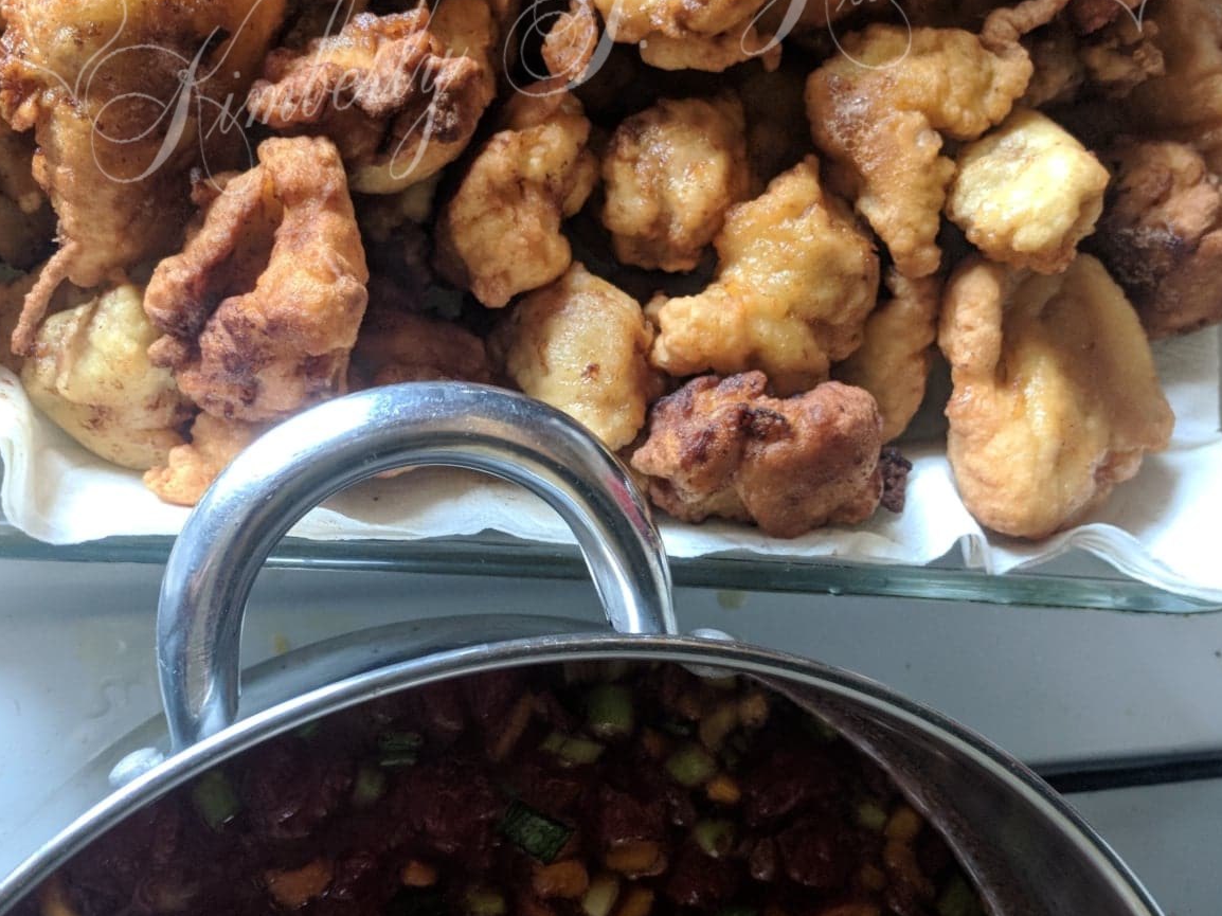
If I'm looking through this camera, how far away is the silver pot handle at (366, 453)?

28.9 centimeters

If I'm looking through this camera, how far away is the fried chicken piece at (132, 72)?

35.1 centimeters

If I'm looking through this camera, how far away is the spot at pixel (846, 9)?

39.4 centimeters

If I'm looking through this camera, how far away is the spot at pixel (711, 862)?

41.3 centimeters

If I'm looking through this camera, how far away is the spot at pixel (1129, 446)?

40.5 centimeters

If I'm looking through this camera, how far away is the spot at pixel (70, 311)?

37.3 centimeters

